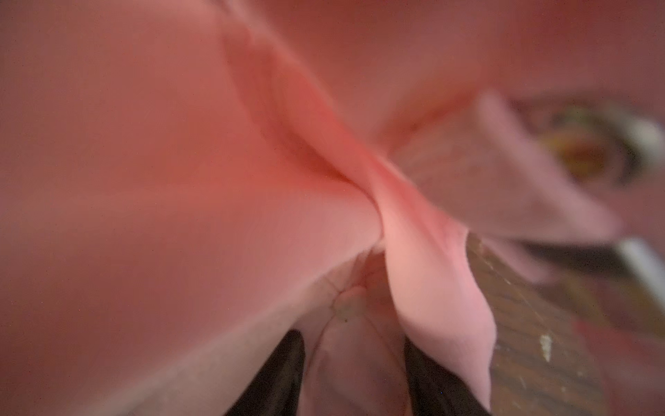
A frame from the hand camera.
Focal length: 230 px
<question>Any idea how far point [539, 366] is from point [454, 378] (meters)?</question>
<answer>0.063 m</answer>
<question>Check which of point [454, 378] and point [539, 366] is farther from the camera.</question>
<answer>point [539, 366]</answer>
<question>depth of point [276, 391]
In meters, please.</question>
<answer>0.070 m</answer>
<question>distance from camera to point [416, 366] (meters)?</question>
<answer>0.068 m</answer>
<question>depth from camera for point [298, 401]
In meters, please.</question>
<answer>0.088 m</answer>
